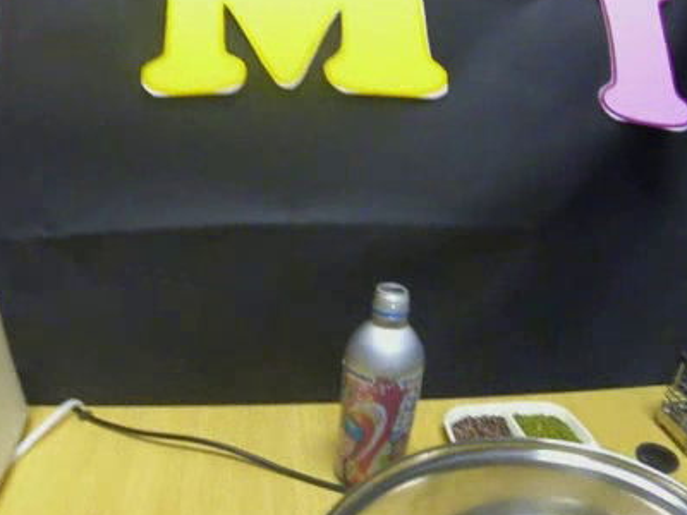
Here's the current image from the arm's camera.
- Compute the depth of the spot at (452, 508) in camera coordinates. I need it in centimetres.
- I'd say 29 cm.
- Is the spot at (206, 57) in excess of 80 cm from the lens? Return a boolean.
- false
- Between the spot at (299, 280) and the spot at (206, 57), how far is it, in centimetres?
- Estimated: 29 cm.
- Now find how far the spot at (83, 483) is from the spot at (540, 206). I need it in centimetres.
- It comes to 60 cm.
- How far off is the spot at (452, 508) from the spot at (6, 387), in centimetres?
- Close to 39 cm.
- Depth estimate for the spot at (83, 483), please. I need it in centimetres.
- Its depth is about 37 cm.
